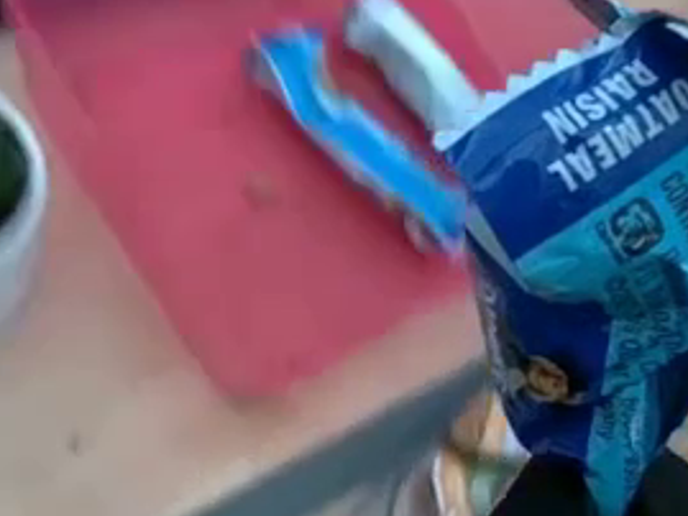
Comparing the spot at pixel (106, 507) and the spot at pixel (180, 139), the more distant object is the spot at pixel (180, 139).
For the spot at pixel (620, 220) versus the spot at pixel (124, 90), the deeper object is the spot at pixel (124, 90).
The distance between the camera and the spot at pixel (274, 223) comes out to 15 in.
